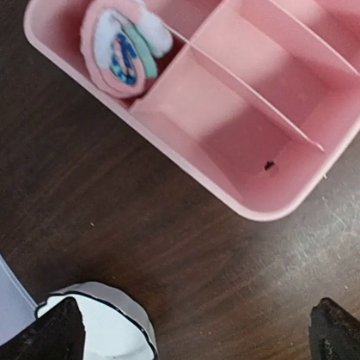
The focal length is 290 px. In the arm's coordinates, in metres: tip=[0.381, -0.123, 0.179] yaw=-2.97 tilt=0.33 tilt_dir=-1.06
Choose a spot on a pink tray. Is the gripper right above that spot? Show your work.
Pink tray: at (214, 179)
Where the gripper would land: (218, 204)
Gap right in the picture: about 0.000 m
Gap up in the picture: about 0.036 m
Picture right, in the arm's axes = (cos(yaw), sin(yaw)) = (cos(-2.97), sin(-2.97)) = (-0.985, -0.171)
Picture up, in the arm's axes = (-sin(yaw), cos(yaw)) = (0.171, -0.985)
Move = gap right * picture right + gap up * picture up = 0.000 * (-0.985, -0.171) + 0.036 * (0.171, -0.985) = (0.006, -0.035) m
New position = tip + move = (0.381, -0.123) + (0.006, -0.035) = (0.387, -0.158) m
Length of the move = sqrt(0.006^2 + (-0.035)^2) = 0.036 m
Lined up (within 0.02 m)? 0.036 >= 0.02, so no
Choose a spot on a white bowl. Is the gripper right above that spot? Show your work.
White bowl: at (105, 332)
Where the gripper would land: (218, 204)
Gap right in the picture: about -0.129 m
Gap up in the picture: about -0.162 m
Picture right, in the arm's axes = (cos(yaw), sin(yaw)) = (cos(-2.97), sin(-2.97)) = (-0.985, -0.171)
Picture up, in the arm's axes = (-sin(yaw), cos(yaw)) = (0.171, -0.985)
Move = gap right * picture right + gap up * picture up = -0.129 * (-0.985, -0.171) + (-0.162) * (0.171, -0.985) = (0.099, 0.182) m
New position = tip + move = (0.381, -0.123) + (0.099, 0.182) = (0.480, 0.059) m
Length of the move = sqrt(0.099^2 + 0.182^2) = 0.207 m
Lined up (within 0.02 m)? 0.207 >= 0.02, so no
